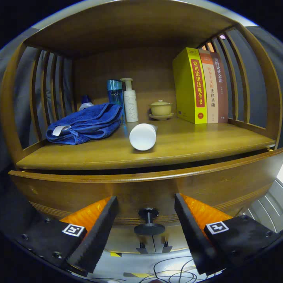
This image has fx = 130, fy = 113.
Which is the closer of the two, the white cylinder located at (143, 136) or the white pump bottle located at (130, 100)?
The white cylinder, it seems.
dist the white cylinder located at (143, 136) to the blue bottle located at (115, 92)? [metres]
It's about 0.306 m.
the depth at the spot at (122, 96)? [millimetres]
About 427 mm from the camera.
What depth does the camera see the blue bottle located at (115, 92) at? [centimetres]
It's roughly 40.6 cm from the lens.
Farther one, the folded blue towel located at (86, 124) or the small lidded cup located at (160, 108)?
The small lidded cup, by depth.
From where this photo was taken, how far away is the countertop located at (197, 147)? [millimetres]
The countertop located at (197, 147) sits about 180 mm away.
